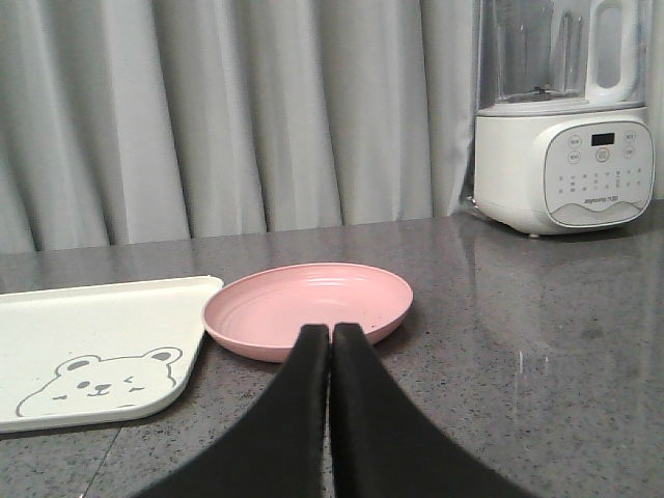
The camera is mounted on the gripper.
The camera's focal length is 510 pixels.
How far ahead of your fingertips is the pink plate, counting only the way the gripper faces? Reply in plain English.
Counting only the direction the gripper points, the pink plate is ahead of the jaw tips by 13.3 inches.
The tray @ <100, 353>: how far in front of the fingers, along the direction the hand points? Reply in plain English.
In the pointing direction, the distance still to close between the jaws and the tray @ <100, 353> is 11.4 inches.
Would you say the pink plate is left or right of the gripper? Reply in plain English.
To reach the pink plate, the hand has to go left.
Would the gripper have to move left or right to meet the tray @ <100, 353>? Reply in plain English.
The tray @ <100, 353> lies to the gripper's left.
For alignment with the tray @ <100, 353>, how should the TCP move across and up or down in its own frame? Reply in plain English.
To center the tray @ <100, 353> on the tool axis, the gripper moves 8.0 inches to the left and 7.6 inches down.
